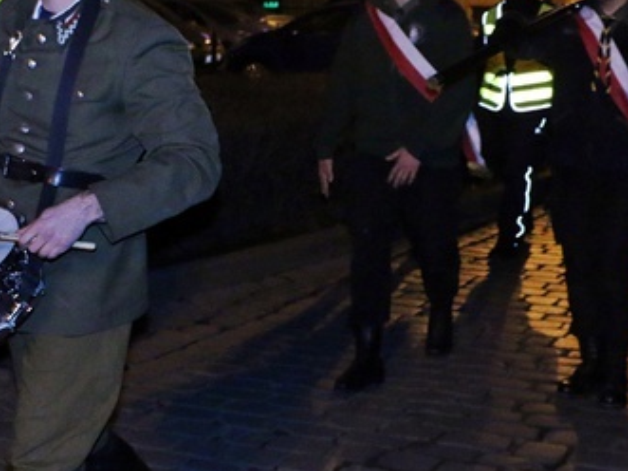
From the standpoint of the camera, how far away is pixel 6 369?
23.1 ft

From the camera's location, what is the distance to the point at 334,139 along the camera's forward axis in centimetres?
703

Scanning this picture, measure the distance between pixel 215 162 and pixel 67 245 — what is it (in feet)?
1.68

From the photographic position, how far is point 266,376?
711 centimetres

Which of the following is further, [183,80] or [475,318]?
[475,318]

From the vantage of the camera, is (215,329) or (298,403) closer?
(298,403)

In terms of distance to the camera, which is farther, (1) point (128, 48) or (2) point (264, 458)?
(2) point (264, 458)

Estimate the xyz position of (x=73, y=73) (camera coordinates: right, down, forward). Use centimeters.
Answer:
(-61, -41, 383)

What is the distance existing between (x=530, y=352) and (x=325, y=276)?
2.04 meters

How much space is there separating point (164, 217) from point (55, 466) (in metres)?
0.74

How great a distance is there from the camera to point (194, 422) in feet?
20.9

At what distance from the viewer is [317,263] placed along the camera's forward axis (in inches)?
379

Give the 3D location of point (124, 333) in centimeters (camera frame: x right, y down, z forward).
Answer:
(-51, 26, 405)

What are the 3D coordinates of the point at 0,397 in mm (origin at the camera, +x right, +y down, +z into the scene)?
(-1380, 715, 6667)

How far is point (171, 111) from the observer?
12.5 ft

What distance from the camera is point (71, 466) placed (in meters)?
3.94

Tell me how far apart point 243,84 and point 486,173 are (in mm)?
2982

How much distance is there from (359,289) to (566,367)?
46.9 inches

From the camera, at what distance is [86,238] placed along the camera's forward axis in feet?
12.9

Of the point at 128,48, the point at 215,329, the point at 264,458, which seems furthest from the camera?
the point at 215,329

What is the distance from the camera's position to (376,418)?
6.43 meters

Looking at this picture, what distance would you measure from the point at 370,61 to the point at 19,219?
3.36m

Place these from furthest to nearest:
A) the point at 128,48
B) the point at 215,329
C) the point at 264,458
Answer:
the point at 215,329, the point at 264,458, the point at 128,48
